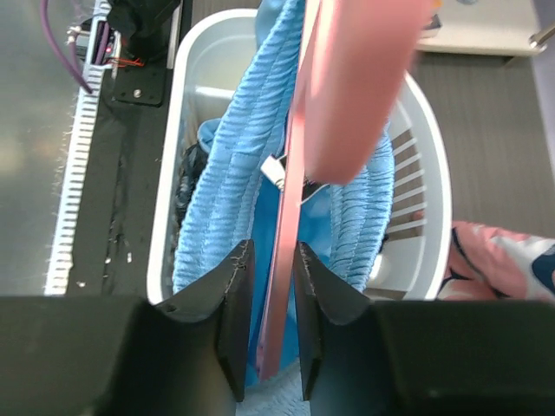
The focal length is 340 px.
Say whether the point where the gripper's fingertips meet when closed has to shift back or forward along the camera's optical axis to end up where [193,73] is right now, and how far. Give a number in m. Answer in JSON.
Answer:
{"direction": "forward", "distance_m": 0.259}

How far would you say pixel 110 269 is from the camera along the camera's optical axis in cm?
45.4

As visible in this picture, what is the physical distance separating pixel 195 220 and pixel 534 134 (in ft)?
2.497

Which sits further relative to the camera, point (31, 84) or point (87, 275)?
point (31, 84)

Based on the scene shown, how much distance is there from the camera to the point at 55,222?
0.452 m

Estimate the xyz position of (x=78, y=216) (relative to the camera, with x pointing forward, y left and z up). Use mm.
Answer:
(459, 273, -12)

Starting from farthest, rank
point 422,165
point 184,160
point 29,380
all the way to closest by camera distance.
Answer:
point 422,165, point 184,160, point 29,380

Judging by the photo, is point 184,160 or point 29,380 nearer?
point 29,380

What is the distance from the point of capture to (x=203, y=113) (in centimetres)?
46.4

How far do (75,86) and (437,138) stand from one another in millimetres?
512

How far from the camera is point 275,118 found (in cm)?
17.4

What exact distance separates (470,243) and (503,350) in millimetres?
459

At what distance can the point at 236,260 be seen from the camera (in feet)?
0.377

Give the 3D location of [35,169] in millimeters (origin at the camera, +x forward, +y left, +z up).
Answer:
(461, 334, 52)

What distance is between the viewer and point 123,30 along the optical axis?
1.452 feet

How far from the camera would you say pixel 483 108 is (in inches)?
25.97

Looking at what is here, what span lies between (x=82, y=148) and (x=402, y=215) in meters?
0.462

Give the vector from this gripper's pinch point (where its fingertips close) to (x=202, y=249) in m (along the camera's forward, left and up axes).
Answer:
(0.032, 0.038, -0.004)

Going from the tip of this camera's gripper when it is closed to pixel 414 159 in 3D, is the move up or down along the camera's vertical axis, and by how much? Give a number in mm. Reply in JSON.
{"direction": "up", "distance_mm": 82}

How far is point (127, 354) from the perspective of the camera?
0.031 metres

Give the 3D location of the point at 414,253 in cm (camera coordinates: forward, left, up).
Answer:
(42.5, -17.0, -5.8)

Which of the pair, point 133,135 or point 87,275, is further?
point 133,135

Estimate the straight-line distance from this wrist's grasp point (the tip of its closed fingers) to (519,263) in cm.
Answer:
34.9

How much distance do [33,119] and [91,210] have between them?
15.7 cm

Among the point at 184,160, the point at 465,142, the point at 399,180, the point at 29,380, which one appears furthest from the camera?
the point at 465,142

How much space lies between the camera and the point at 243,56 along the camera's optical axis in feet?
1.471

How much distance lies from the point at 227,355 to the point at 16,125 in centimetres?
55.7
